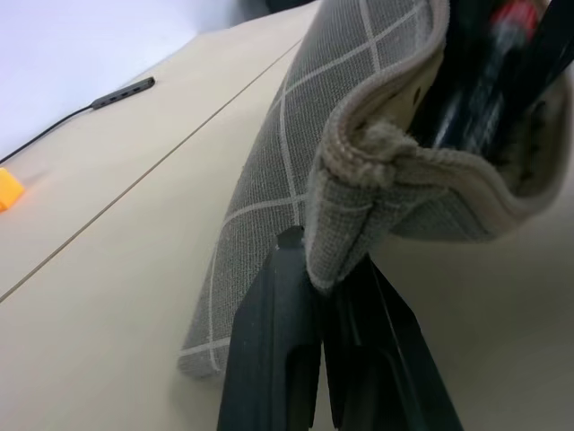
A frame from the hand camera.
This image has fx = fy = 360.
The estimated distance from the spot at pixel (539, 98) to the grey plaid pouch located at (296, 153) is 0.074 m.
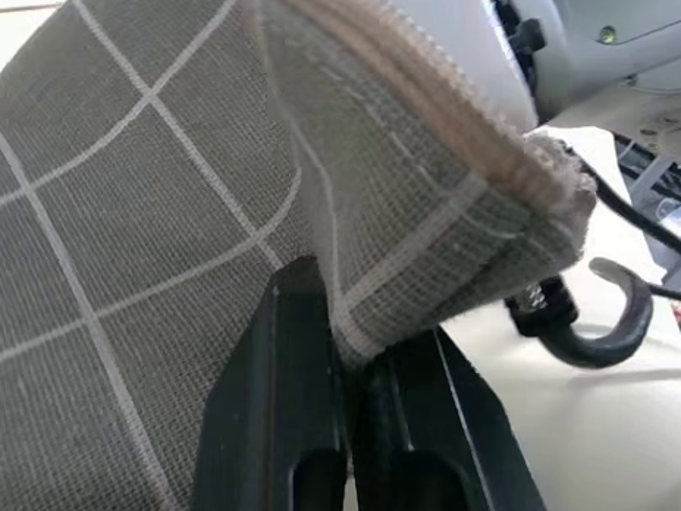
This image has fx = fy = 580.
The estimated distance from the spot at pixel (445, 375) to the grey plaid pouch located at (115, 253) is 0.068 m.
